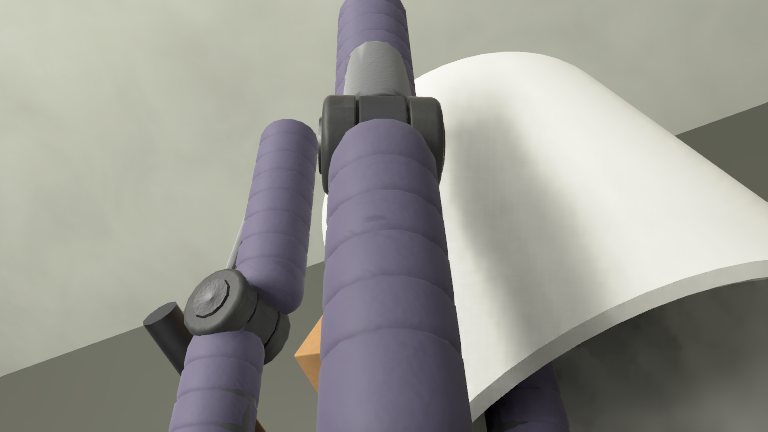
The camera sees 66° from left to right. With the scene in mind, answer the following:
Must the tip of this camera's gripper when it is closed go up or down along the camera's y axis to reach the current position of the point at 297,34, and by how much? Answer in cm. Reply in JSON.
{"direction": "up", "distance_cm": 48.3}

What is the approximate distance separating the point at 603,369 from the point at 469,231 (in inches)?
3.77

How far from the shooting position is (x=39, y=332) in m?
2.294

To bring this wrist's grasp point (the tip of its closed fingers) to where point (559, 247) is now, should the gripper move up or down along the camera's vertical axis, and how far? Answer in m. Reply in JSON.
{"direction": "down", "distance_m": 0.022}

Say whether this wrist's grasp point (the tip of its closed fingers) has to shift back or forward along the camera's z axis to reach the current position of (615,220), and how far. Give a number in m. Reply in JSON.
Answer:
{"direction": "back", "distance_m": 0.036}

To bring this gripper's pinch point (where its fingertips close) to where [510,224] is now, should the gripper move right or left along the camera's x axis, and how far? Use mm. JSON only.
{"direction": "right", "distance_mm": 25}

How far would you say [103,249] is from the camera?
2.069 m

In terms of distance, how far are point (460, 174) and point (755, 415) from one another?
95mm

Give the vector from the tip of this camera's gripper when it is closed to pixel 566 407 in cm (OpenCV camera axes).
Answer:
(5.6, 7.3, 4.3)

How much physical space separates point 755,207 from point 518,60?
0.067 meters

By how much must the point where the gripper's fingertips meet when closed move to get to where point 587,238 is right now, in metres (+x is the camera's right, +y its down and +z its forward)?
(0.035, 0.021, -0.037)

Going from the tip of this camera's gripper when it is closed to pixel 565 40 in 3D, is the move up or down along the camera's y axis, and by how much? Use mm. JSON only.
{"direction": "up", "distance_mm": 437}

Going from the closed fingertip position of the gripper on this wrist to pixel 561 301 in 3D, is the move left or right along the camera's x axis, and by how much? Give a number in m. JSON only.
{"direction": "right", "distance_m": 0.029}

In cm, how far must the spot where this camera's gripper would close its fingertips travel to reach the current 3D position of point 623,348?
10.3

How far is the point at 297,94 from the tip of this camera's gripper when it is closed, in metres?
1.637

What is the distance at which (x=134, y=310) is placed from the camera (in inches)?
85.41

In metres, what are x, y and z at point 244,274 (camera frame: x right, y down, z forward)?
(-0.026, 0.011, 0.110)

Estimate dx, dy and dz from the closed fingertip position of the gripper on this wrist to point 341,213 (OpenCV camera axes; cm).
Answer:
(-0.2, 1.7, -6.5)

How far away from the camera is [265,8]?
1621mm

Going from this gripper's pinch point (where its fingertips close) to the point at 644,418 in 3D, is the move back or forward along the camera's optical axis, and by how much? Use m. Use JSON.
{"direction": "forward", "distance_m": 0.032}
